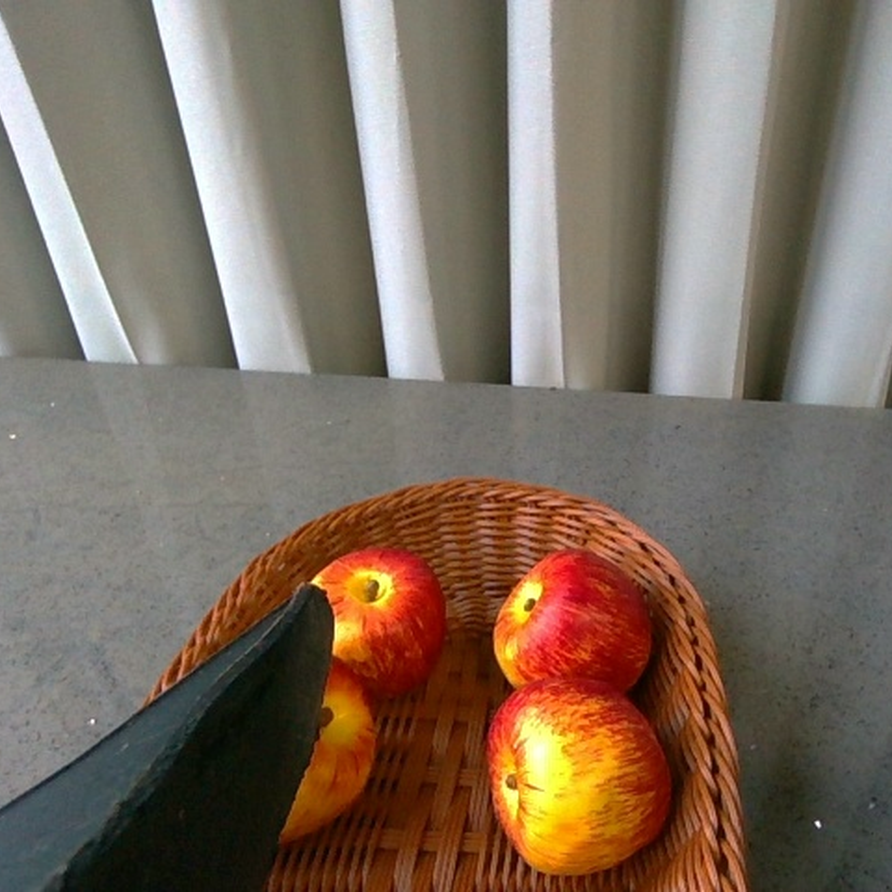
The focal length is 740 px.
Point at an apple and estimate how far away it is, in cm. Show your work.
Location: (573, 621)
Edges: (499, 616), (649, 621)
Apparent size = √((649 − 499)² + (621 − 616)²) = 150 px
True size ≈ 7.0 cm
Distance = focal length × true size / apparent size = 740 × 7.0 / 150 = 34.5 cm
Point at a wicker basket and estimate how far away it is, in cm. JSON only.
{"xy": [420, 831], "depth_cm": 31.0}
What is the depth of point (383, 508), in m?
0.420
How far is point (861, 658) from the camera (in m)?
0.420
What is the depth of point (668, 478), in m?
0.576
